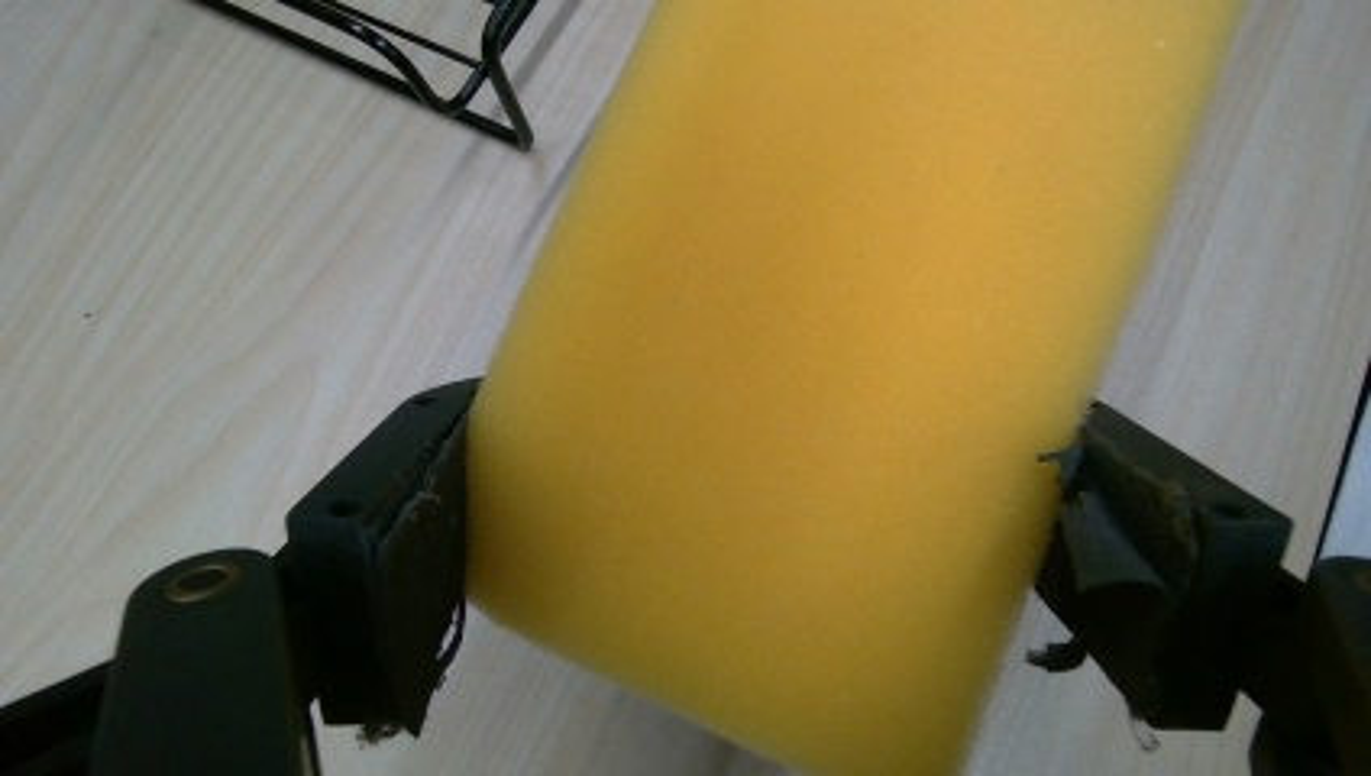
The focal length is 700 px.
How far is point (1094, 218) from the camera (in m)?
0.078
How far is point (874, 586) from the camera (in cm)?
7.5
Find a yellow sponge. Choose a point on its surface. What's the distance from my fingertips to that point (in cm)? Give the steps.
Where the fingertips would meet: pixel (745, 434), depth ~ 11.4 cm
Yellow sponge: pixel (819, 312), depth ~ 7.7 cm
Ahead = object depth - fingertip depth = 7.7 - 11.4 = -3.7 cm
Right of the fingertips ~ 0.5 cm
Down from the fingertips ~ -1.6 cm
Total distance = sqrt(ahead**2 + right**2 + down**2) = sqrt((-3.7)**2 + 0.5**2 + (-1.6)**2) = 4.1 cm
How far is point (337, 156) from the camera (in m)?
0.200
